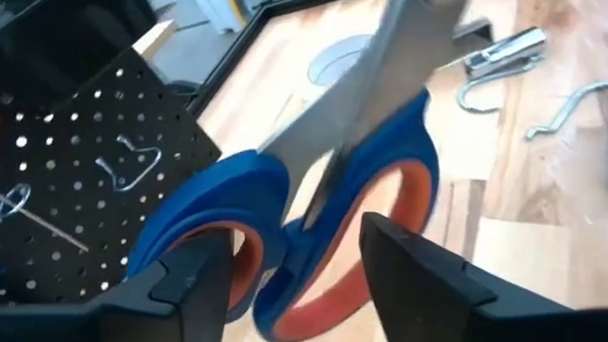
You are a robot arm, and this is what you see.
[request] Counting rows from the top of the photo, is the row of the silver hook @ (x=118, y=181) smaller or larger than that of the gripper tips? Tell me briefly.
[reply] The row number is smaller for the silver hook @ (x=118, y=181).
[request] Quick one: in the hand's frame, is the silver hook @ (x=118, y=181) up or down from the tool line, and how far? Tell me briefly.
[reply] Go 6.4 centimetres down.
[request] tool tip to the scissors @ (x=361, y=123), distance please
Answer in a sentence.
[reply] The distance from the fingertips to the scissors @ (x=361, y=123) is 3.5 centimetres.
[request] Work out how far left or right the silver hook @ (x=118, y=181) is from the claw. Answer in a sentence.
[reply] The TCP must translate sideways to align with the silver hook @ (x=118, y=181), by 13.8 centimetres left.
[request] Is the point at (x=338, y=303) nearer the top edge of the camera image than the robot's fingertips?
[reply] No.
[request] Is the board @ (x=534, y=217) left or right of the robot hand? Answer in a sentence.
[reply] With respect to the fingers, the board is located on the right.
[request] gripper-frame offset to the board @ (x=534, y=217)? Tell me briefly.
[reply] You'd move 14.8 centimetres right, 4.9 centimetres down and 10.4 centimetres forward.
